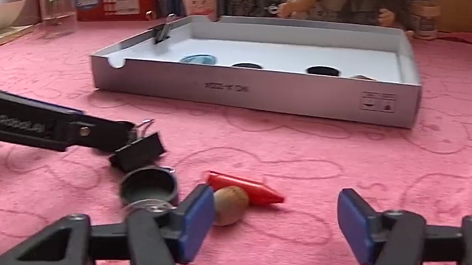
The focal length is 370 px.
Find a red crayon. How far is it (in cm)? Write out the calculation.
Position in the image: (260, 195)
Endpoints: (206, 177), (282, 202)
Apparent size = sqrt((282 - 206)^2 + (202 - 177)^2) = 80 px
Physical size ≈ 4.4 cm
Distance = focal length * physical size / apparent size = 370 * 4.4 / 80 = 20.4 cm
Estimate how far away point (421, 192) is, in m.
0.20
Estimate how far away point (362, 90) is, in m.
0.27
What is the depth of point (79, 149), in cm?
23.7
